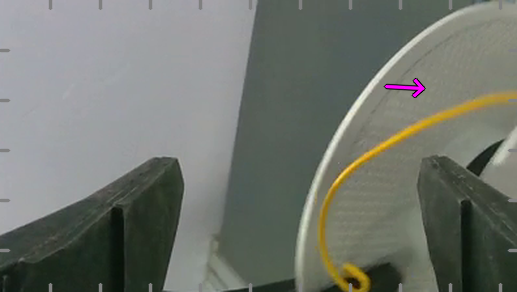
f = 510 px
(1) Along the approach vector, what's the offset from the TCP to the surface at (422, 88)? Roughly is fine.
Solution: approximately 5 centimetres
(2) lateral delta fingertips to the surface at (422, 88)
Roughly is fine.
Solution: right by 5 centimetres
